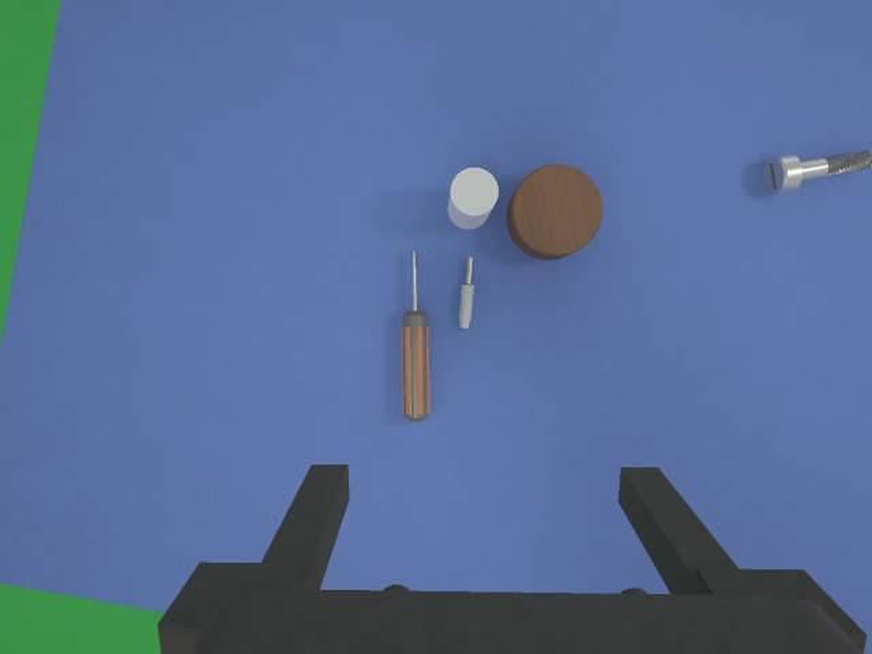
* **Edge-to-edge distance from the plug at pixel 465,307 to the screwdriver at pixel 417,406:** 0.8 inches
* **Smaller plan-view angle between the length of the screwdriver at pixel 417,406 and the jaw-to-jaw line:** 89°
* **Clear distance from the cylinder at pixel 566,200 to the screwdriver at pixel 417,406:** 2.3 inches
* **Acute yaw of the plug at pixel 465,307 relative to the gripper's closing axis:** 85°
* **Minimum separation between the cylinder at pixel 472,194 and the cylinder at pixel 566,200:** 0.4 inches
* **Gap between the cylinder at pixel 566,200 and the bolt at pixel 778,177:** 4.3 inches
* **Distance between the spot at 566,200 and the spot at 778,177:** 5.2 inches
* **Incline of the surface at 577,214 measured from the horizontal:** 0°
